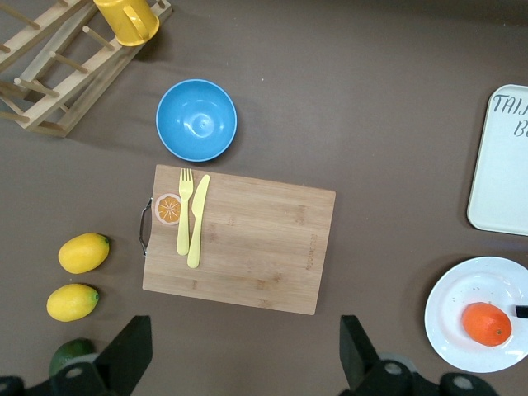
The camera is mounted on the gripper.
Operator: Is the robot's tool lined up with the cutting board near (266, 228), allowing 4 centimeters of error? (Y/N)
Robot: Y
